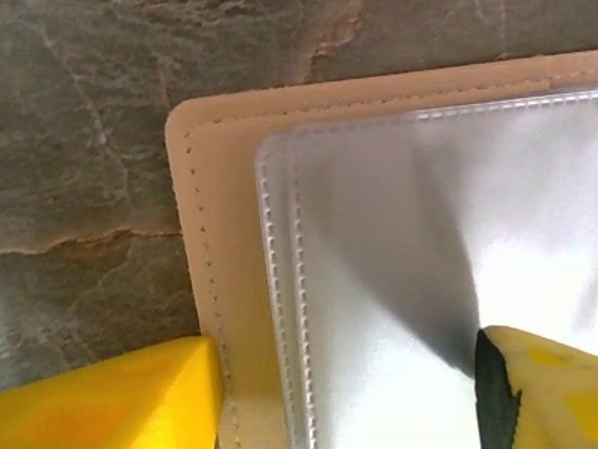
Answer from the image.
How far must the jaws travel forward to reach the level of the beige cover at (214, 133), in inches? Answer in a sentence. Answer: The axial distance from the jaws to the beige cover at (214, 133) is 0.3 in.
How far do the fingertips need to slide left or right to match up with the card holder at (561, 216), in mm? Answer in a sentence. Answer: The off-center distance of the card holder at (561, 216) from the gripper centerline is 37 mm right.
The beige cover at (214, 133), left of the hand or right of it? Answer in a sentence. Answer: The side of the gripper that the beige cover at (214, 133) is on is the left.
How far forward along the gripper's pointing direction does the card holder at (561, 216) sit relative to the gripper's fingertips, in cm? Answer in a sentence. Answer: The remaining forward travel before the fingers are even with the card holder at (561, 216) is 1.6 cm.
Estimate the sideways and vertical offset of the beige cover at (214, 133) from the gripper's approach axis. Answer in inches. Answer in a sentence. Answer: The alignment correction needed for the beige cover at (214, 133) in the tool frame is 0.7 in left and 1.4 in up.
